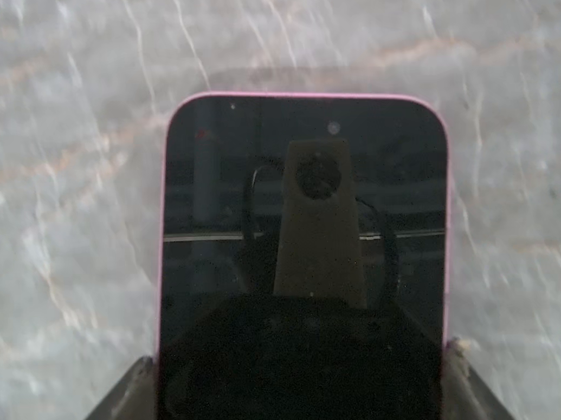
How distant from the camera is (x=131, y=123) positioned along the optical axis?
101 mm

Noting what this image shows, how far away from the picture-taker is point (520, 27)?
0.09 m

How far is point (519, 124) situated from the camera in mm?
96

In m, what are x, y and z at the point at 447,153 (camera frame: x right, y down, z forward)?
(0.042, -0.013, 0.089)

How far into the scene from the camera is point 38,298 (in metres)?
0.10

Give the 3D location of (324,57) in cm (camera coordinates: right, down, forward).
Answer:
(1.2, -3.9, 9.6)

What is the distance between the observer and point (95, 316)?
0.10 metres

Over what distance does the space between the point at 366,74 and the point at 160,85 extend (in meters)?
0.06

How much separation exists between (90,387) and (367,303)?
0.08 meters

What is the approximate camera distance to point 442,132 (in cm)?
8.8

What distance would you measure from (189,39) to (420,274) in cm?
8.4

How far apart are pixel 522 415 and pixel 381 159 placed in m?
0.07

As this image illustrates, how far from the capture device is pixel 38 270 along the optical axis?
0.10 meters

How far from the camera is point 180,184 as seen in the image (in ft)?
0.30

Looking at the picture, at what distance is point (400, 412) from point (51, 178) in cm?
10.7

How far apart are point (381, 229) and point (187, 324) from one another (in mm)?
52

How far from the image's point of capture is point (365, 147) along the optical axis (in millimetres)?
88

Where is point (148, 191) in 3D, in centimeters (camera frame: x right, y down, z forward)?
(-3.6, -0.5, 10.2)
